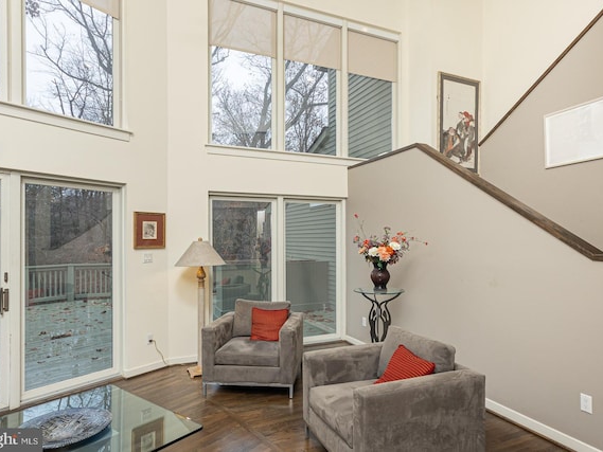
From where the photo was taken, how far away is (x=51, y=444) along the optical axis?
1.94 meters

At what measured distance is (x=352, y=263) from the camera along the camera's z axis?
197 inches

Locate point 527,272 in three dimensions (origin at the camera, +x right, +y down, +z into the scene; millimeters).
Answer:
(1640, 339, 2756)

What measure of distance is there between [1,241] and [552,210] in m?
4.87

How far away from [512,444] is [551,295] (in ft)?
3.41

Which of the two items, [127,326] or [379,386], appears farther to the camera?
[127,326]

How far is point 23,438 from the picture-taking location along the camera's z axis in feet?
6.56

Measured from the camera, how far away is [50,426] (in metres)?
2.13

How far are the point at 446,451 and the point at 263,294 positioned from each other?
9.82 ft

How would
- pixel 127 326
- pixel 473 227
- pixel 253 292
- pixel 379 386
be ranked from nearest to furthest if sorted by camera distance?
pixel 379 386
pixel 473 227
pixel 127 326
pixel 253 292

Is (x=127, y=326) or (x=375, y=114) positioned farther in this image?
(x=375, y=114)

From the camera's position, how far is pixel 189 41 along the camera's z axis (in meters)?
4.32

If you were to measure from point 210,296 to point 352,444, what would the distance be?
274 cm

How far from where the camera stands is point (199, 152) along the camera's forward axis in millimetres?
4385

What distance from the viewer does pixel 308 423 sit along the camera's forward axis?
2.63 m

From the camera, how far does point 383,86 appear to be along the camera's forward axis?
5518 mm

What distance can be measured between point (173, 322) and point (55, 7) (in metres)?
3.23

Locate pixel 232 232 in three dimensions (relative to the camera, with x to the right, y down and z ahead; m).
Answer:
(-0.83, 0.08, 4.65)

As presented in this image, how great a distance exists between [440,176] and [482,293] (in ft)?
3.62

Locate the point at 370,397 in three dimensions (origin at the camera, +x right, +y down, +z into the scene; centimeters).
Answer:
(36, 90, 201)

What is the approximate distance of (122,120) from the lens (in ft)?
12.9

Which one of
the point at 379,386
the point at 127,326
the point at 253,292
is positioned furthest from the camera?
the point at 253,292
